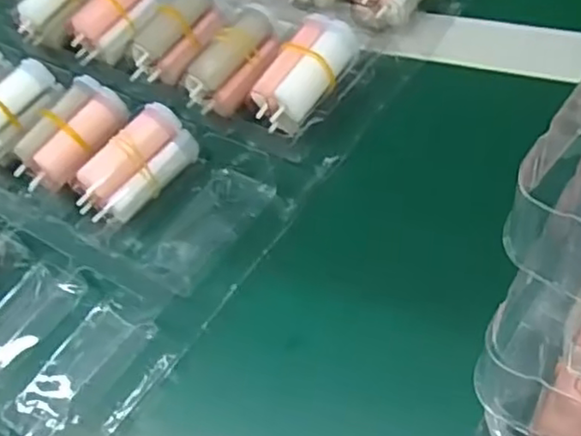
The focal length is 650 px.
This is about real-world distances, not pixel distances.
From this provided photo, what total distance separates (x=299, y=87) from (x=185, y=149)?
7.0 centimetres

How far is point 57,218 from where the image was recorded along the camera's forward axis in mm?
358

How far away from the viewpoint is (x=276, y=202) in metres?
0.34

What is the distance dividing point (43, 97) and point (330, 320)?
22.7cm

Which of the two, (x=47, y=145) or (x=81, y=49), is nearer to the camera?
(x=47, y=145)

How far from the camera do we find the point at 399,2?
0.39 meters

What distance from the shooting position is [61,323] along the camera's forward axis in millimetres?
331

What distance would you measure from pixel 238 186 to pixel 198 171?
0.03 metres

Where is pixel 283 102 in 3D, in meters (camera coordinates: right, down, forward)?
(-0.003, -0.059, 0.358)

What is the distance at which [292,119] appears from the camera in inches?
14.20

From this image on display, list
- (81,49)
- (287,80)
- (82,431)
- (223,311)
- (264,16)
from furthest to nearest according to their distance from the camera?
(81,49)
(264,16)
(287,80)
(223,311)
(82,431)

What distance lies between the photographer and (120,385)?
29.4cm

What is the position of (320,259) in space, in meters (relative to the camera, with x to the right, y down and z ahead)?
(0.015, 0.021, 0.319)

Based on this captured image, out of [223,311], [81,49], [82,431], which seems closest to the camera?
[82,431]

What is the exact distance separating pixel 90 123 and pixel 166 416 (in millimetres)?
175

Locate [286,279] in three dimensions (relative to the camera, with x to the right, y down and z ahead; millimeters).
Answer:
(-1, 31, 316)

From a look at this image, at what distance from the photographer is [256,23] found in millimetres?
392

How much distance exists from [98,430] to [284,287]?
10.7cm

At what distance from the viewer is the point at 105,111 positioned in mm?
383

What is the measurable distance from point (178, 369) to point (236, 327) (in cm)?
3.3

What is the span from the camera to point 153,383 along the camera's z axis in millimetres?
294

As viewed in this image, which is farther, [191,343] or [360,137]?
[360,137]
